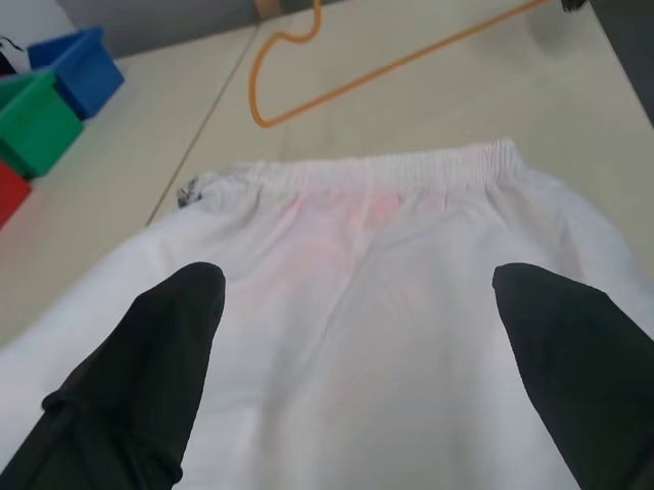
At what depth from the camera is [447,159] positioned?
0.277 m

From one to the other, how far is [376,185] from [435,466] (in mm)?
182

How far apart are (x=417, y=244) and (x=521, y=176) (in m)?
0.085

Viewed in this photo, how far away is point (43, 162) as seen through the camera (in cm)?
48.2

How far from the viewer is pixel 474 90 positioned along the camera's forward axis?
33.3 centimetres

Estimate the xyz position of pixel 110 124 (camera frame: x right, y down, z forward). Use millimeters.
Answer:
(-282, -164, 525)

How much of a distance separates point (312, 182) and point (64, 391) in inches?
9.55

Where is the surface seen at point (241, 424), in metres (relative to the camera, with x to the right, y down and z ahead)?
(-0.039, 0.082, 0.187)

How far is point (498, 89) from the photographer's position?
0.326 meters

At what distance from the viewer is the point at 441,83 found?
13.90 inches

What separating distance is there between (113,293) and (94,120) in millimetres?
395

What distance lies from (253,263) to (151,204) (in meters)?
0.175

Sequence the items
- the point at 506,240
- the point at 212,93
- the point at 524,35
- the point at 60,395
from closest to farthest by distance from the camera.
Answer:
1. the point at 60,395
2. the point at 506,240
3. the point at 524,35
4. the point at 212,93

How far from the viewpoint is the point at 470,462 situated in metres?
0.155

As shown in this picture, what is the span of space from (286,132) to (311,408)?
0.268m

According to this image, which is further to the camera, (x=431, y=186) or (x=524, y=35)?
(x=524, y=35)

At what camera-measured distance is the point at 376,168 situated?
28.3cm

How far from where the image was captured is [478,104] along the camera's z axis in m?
0.320

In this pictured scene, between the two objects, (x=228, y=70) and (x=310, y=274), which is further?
(x=228, y=70)

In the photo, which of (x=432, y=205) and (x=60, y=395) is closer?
(x=60, y=395)

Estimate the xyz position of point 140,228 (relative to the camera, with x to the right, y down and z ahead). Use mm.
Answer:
(-162, -18, 352)

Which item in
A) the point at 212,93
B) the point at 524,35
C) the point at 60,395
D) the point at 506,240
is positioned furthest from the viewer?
the point at 212,93

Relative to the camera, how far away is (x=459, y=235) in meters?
0.240
